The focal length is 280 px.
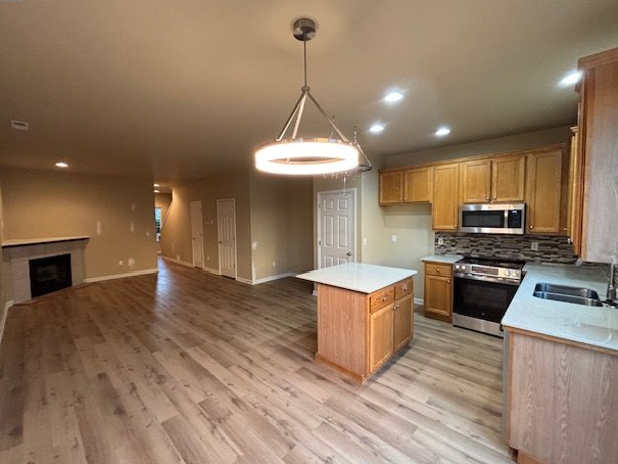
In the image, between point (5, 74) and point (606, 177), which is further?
point (5, 74)

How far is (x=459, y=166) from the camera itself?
395 cm

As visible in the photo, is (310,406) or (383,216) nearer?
(310,406)

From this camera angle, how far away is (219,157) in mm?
4891

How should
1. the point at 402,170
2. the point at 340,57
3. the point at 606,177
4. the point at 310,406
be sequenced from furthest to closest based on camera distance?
the point at 402,170
the point at 310,406
the point at 340,57
the point at 606,177

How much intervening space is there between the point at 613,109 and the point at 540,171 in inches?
89.1

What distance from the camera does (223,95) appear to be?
2.39 m

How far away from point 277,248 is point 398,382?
15.4 ft

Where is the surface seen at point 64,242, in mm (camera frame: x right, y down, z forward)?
(-5297, 231, 5883)

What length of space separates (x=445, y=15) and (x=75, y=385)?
4053 mm

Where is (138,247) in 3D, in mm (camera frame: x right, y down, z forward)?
(-4568, 421, 7298)

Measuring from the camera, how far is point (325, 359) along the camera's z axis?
2.90 metres

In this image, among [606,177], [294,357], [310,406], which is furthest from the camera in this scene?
[294,357]

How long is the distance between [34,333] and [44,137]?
8.59ft

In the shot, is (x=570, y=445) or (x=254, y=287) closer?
(x=570, y=445)

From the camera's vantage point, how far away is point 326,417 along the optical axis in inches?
85.2

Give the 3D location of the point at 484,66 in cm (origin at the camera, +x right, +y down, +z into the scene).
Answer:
(126, -119, 201)

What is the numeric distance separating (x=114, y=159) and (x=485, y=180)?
5.94 m

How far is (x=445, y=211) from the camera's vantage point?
4.11m

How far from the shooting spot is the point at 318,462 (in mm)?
1772

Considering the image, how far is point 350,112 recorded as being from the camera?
9.36ft

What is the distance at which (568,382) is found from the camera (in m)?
1.62

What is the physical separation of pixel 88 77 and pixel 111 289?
17.2 ft
